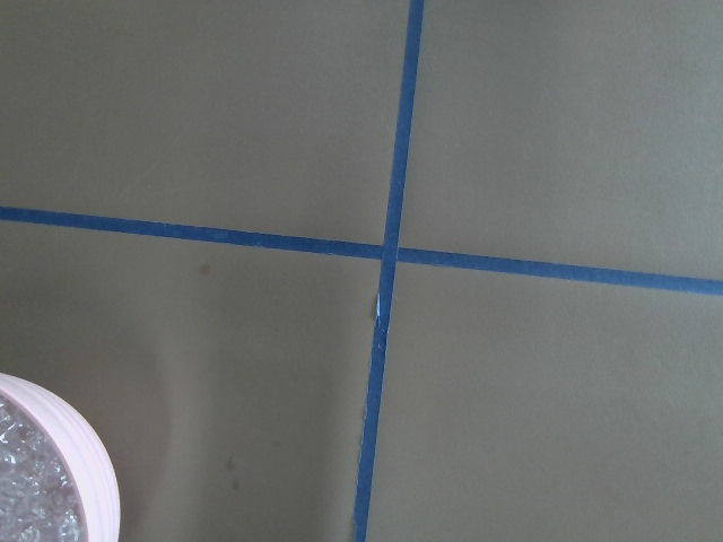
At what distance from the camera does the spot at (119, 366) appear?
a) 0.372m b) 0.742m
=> a) 0.372m
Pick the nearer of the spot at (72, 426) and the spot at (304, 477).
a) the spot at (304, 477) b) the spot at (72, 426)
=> b) the spot at (72, 426)
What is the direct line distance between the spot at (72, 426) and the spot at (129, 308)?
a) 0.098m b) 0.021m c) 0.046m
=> a) 0.098m
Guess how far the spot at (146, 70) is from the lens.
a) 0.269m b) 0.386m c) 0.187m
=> b) 0.386m
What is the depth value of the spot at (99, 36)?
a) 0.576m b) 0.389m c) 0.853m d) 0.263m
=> b) 0.389m
